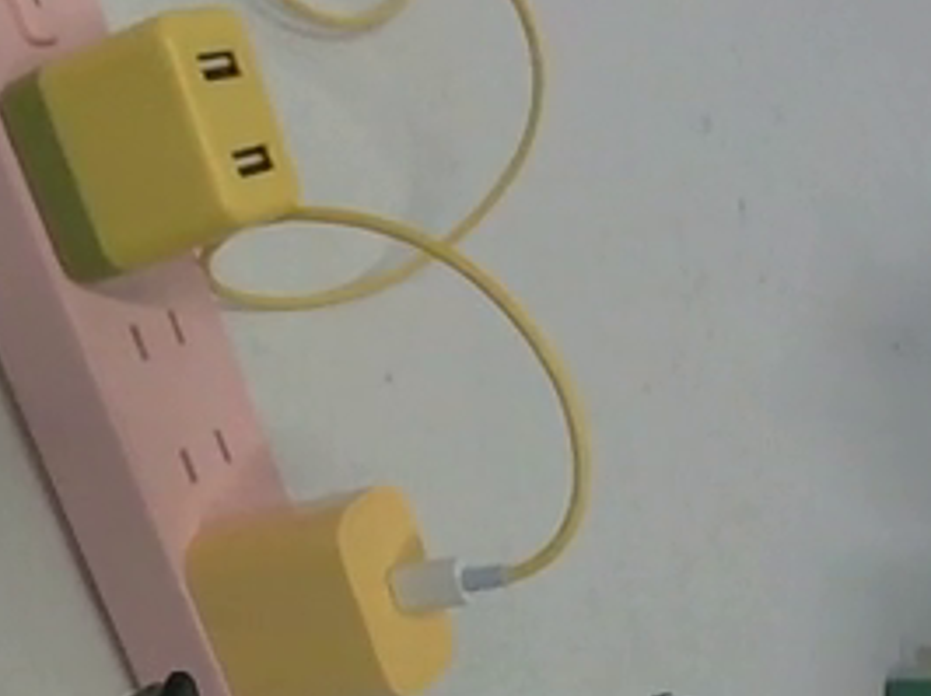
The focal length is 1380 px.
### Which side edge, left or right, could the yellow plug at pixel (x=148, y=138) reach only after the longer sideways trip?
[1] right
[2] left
[1] right

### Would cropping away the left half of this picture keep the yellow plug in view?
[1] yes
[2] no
[2] no

